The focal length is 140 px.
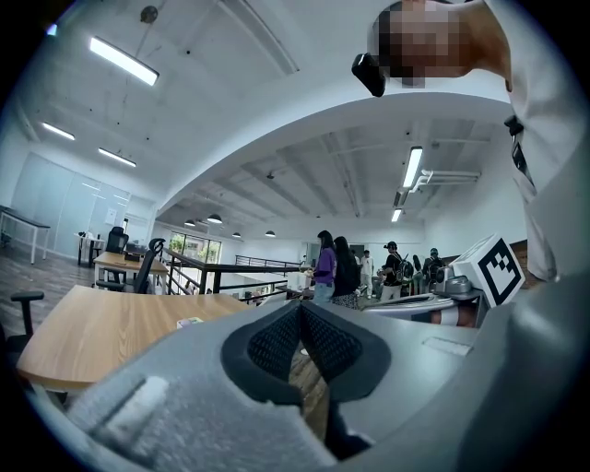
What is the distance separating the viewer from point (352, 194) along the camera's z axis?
416.0 centimetres

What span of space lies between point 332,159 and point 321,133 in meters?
2.153

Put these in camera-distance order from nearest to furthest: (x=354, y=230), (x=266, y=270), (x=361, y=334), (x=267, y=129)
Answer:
(x=361, y=334), (x=267, y=129), (x=266, y=270), (x=354, y=230)

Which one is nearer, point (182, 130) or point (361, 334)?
point (361, 334)

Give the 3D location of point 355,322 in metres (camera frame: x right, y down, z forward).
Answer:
(0.034, 0.052, 0.070)

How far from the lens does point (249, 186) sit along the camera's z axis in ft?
15.854

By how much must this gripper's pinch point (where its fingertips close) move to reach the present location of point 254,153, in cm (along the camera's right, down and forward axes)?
(-43.6, -86.8, 117.6)

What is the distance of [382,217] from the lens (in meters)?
5.421

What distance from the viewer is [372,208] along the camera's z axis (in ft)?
16.847

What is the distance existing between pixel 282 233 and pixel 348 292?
5037 millimetres

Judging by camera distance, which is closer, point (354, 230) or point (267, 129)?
point (267, 129)

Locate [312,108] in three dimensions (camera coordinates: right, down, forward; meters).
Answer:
(0.120, -0.975, 0.873)

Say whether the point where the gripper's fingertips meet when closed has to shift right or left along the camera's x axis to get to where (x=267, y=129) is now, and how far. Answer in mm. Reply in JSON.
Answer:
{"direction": "left", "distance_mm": 267}

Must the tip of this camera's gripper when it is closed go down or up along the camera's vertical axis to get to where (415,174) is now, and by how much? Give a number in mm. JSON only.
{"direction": "up", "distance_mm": 1138}

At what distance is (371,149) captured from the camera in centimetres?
251.2

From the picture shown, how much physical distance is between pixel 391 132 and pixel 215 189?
5810mm

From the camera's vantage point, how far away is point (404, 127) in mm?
1703

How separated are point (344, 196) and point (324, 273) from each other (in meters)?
3.828

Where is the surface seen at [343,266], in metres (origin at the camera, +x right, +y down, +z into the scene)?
(0.665, 0.486, 1.903)

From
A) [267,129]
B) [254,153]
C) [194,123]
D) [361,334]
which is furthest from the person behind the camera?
[194,123]

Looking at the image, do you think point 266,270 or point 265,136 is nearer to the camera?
point 265,136

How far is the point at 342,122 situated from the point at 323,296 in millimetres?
1810

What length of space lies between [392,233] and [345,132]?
463.9 centimetres

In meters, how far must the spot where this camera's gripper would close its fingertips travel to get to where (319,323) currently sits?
0.031

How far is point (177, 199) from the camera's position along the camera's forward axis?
2678mm

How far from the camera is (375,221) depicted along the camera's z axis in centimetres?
550.0

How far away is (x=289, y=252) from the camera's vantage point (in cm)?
626.6
